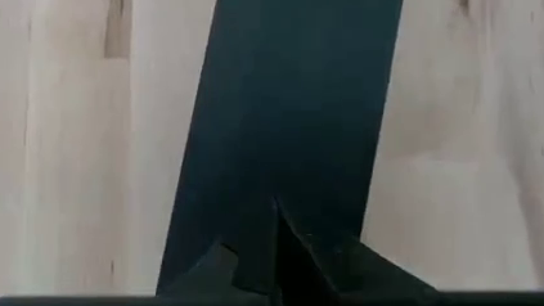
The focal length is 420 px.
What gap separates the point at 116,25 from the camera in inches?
6.61

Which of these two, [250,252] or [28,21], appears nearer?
[250,252]

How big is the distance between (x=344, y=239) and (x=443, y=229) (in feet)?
0.320

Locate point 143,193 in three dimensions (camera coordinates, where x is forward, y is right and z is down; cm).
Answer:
(16.3, -5.1, 1.6)

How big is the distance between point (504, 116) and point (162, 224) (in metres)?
0.137

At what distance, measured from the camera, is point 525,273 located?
15.8cm

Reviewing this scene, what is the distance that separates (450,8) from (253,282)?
148 mm

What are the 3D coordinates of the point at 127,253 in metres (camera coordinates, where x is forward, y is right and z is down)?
(0.161, -0.057, 0.040)

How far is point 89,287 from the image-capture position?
0.160 meters

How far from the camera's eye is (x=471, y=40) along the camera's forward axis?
16.5 centimetres

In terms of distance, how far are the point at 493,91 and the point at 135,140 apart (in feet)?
0.459

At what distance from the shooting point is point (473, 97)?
0.536 feet

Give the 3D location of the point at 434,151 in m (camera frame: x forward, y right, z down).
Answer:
(0.162, 0.061, -0.001)

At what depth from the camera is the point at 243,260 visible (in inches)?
2.66

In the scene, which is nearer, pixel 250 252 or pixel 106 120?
pixel 250 252

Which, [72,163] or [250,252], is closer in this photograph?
[250,252]

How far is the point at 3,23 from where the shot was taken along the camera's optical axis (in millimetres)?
168

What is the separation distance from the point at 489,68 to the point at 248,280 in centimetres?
14.3

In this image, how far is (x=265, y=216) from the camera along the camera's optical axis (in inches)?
3.46

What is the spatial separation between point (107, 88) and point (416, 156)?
12.5 centimetres

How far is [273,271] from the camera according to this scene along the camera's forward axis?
6.5 centimetres
